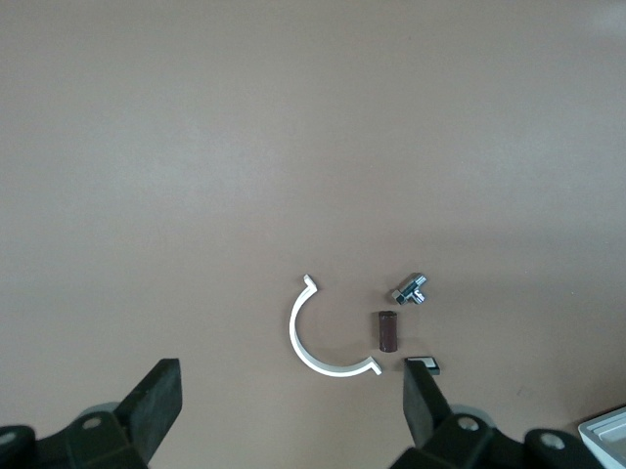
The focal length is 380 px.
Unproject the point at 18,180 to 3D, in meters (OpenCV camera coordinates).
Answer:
(-0.485, -0.095, 0.611)

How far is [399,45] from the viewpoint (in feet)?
1.900

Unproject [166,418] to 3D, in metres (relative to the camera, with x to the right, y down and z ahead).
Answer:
(-0.053, 0.065, 0.135)

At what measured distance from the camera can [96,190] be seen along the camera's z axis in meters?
0.611

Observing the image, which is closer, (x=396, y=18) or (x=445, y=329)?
(x=396, y=18)

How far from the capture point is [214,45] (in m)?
0.583

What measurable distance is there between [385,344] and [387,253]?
0.146 metres

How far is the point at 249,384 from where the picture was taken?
0.643 m

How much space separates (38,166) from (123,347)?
1.074 feet

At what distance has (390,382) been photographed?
2.095 feet

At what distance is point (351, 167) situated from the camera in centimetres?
60.1

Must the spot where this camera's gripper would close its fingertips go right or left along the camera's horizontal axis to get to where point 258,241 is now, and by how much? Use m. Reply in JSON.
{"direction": "left", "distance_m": 0.083}

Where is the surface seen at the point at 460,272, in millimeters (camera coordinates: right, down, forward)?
(235, 54, 616)

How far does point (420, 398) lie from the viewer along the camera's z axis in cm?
12.8

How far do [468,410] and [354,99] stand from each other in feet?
1.809

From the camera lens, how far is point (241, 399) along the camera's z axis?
2.119 feet

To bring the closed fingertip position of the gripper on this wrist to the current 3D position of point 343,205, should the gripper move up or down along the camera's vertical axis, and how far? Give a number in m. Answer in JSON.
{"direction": "up", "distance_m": 0.115}

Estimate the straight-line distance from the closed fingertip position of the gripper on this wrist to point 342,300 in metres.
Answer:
0.465

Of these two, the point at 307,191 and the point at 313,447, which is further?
the point at 313,447

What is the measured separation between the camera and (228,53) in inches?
23.00

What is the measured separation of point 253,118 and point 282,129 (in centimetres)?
4.8

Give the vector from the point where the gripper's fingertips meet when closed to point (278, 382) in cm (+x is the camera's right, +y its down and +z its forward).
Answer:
(-5.4, 18.2, 47.7)

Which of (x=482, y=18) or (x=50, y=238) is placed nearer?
(x=482, y=18)

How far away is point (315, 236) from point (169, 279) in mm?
252

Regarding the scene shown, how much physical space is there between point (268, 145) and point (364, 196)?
173 mm
